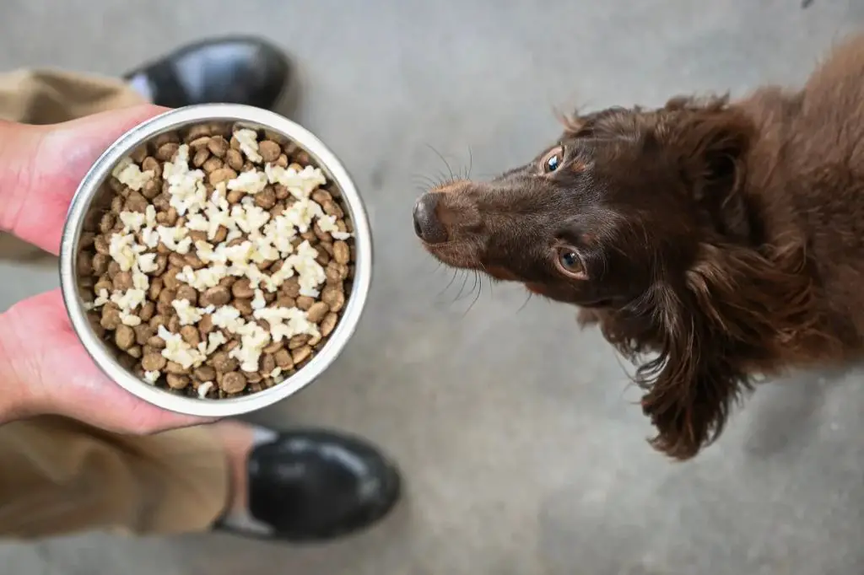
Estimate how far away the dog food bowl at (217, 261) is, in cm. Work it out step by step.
Opposite edges: (215, 103), (215, 418)
Actual span ≈ 17.7 cm
Span in the image = 418 - 103 = 315 px
Focal length ≈ 1470 px
Distance from the camera = focal length * actual span / span in the image = 1470 * 17.7 / 315 = 82.6 cm
